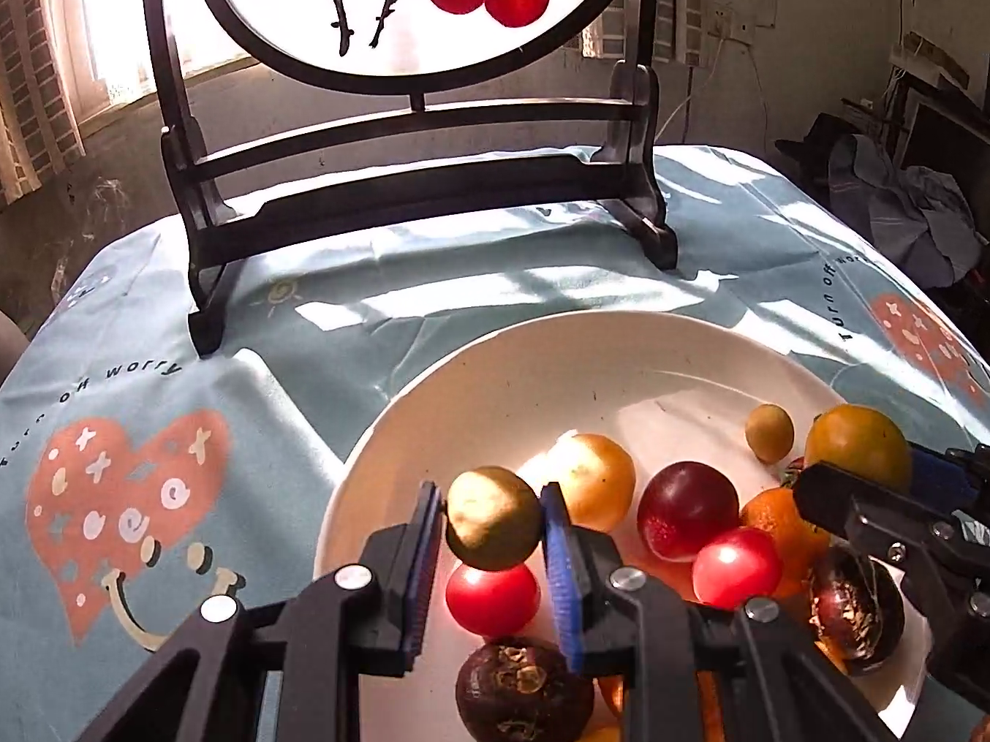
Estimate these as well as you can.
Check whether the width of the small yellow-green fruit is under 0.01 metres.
nope

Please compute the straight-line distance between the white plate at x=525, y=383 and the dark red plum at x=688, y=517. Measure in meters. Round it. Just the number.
0.10

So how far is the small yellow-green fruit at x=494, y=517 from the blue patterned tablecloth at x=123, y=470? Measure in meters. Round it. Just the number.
0.22

